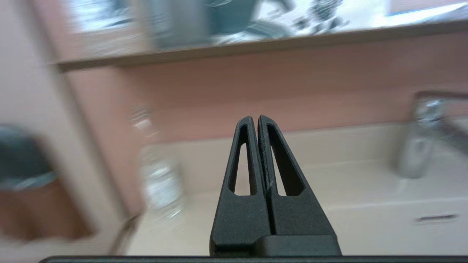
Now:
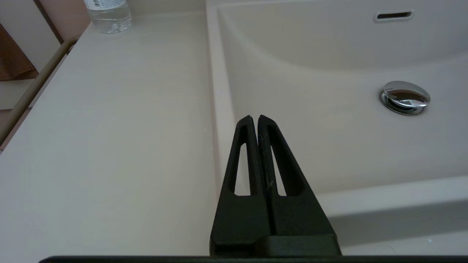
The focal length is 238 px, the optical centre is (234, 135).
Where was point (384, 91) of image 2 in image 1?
out of view
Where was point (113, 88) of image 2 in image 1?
out of view
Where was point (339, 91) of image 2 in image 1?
out of view
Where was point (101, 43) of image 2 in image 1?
[154, 231]
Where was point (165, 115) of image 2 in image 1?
out of view
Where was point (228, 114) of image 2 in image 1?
out of view
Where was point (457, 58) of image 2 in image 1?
out of view
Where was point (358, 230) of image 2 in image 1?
out of view
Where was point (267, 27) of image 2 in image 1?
hidden
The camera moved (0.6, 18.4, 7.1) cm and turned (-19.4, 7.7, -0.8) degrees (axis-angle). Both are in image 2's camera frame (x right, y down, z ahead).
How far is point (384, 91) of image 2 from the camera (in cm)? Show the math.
Match in image 1: out of view, so can't triangulate
Depth by eye ≈ 38.0 cm
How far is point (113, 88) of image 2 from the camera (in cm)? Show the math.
Match in image 1: out of view, so can't triangulate
Depth by eye ≈ 32.0 cm
